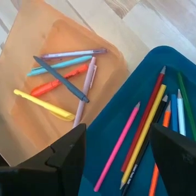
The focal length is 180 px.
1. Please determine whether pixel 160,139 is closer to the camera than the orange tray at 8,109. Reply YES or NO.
YES
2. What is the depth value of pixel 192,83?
~23.4 centimetres
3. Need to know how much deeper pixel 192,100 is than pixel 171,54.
~3.7 centimetres
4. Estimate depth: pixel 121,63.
~27.5 centimetres
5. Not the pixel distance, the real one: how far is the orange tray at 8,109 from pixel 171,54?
~34.1 centimetres
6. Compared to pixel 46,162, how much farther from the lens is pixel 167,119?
~18.1 centimetres
